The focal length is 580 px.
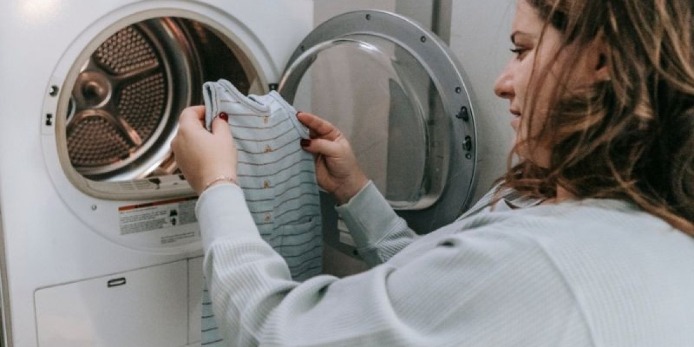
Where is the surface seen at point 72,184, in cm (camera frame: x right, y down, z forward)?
(-47, 2, 99)

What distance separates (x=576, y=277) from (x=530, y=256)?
4 cm

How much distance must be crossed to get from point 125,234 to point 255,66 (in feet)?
1.34

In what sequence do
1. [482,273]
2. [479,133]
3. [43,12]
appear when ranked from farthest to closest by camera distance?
[479,133], [43,12], [482,273]

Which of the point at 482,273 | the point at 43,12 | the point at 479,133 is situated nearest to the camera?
the point at 482,273

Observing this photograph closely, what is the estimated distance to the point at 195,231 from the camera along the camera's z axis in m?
1.15

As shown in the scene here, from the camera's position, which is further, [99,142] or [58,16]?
[99,142]

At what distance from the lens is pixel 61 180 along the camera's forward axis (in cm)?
97

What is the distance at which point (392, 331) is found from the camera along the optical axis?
53 cm

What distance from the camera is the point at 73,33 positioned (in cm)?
94

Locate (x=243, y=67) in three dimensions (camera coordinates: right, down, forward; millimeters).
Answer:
(-216, -222, 1220)

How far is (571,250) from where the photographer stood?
50 cm

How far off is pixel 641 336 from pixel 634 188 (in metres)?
0.15

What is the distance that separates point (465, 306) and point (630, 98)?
0.25 meters

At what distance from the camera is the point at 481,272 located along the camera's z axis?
0.51 meters

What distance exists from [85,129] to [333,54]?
54 centimetres

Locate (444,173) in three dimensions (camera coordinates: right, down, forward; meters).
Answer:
(0.18, 0.00, 1.08)

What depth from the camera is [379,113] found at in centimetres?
114

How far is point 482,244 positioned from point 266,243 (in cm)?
30

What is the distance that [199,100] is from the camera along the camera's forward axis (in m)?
1.34

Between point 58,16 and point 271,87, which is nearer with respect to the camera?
point 58,16

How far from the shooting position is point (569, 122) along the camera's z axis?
0.57m

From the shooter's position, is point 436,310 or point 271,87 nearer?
point 436,310
